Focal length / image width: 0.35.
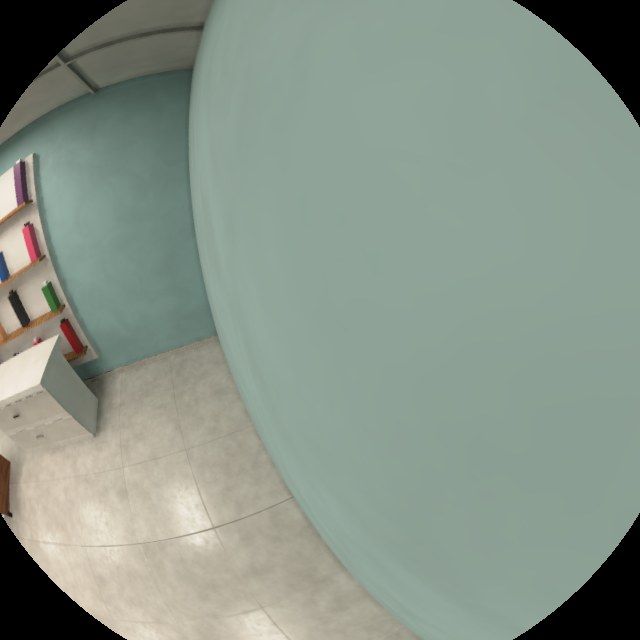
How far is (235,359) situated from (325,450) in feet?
2.79

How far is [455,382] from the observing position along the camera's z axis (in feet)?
0.22

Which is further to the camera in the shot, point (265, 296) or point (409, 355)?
point (265, 296)

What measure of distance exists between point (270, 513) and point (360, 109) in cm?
209.0

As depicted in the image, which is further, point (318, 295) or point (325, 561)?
point (325, 561)

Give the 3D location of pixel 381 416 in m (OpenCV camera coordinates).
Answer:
(0.034, 0.053, 0.113)

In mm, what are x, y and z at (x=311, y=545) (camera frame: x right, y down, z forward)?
(-65, 1725, 1104)

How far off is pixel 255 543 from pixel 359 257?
206.4 cm

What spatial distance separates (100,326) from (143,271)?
36.46 inches

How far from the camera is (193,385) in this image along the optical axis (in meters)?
2.23

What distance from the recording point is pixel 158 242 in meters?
1.79

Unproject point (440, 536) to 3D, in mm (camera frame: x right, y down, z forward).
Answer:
(80, 144, 84)

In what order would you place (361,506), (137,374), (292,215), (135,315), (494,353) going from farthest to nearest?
(137,374)
(135,315)
(361,506)
(292,215)
(494,353)

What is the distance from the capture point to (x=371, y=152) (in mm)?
67

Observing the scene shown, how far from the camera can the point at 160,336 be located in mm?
2333

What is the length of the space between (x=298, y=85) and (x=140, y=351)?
3.21m

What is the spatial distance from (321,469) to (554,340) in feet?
1.04

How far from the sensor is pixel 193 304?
240.4cm

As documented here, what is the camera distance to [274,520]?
4.122 ft

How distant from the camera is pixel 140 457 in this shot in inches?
55.74

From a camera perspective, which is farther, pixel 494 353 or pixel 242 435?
pixel 242 435

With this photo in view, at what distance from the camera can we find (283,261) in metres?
0.17

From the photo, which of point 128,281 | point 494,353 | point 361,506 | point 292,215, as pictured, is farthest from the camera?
point 128,281
